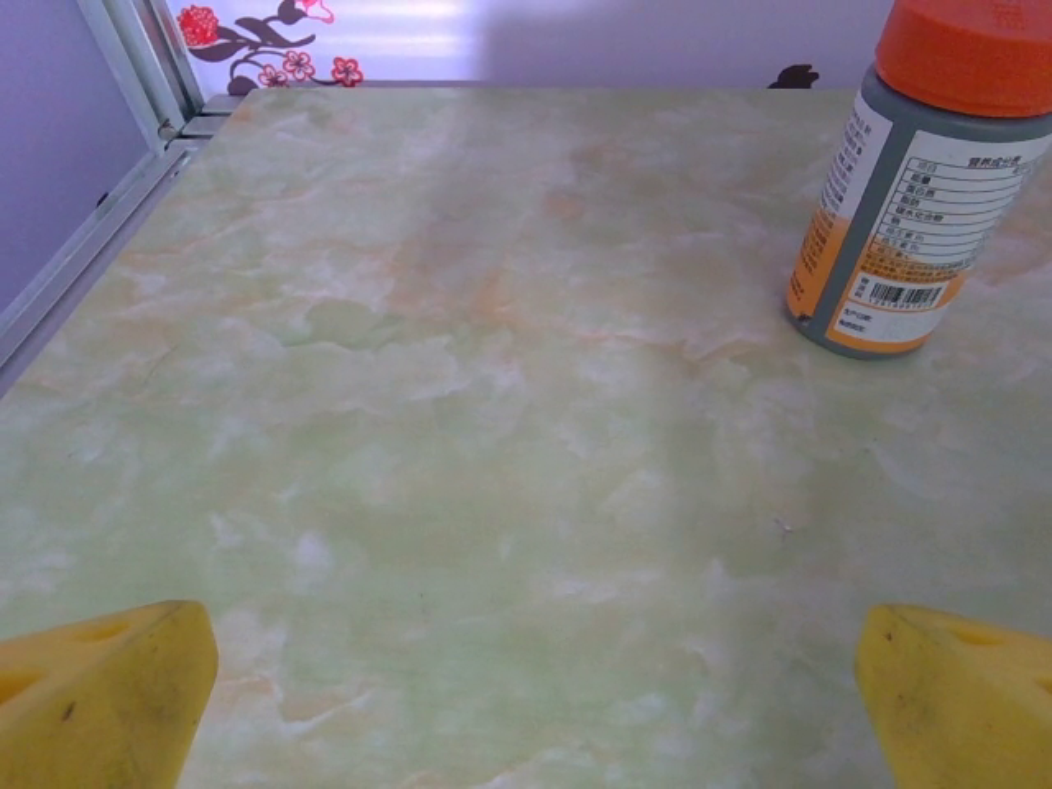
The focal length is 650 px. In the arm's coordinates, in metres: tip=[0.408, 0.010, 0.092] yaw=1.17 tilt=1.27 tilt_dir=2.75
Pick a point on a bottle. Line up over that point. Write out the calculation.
Bottle: pixel (913, 181)
Where the gripper would land: (540, 746)
Gap right in the image ≈ 0.105 m
Gap up in the image ≈ 0.125 m
Image right, in the arm's axes = (cos(yaw), sin(yaw)) = (cos(1.17), sin(1.17)) = (0.390, 0.921)
Image up, in the arm's axes = (-sin(yaw), cos(yaw)) = (-0.921, 0.390)
Move = gap right * image right + gap up * image up = 0.105 * (0.390, 0.921) + 0.125 * (-0.921, 0.390) = (-0.074, 0.145) m
Target = tip + move = (0.408, 0.010) + (-0.074, 0.145) = (0.334, 0.155) m
Length of the move = sqrt((-0.074)^2 + 0.145^2) = 0.163 m
Already lined up (within 0.02 m)? 0.163 >= 0.02, so no
